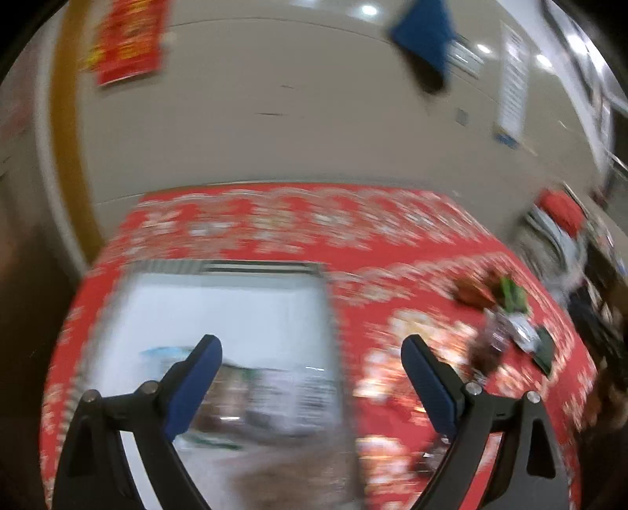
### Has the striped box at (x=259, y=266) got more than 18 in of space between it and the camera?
No.

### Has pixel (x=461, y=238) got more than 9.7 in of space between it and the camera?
Yes.

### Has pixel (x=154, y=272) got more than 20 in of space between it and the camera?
No.

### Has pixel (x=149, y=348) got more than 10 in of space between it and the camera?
No.

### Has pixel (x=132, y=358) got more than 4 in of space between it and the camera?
Yes.

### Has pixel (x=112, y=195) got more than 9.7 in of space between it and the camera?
Yes.

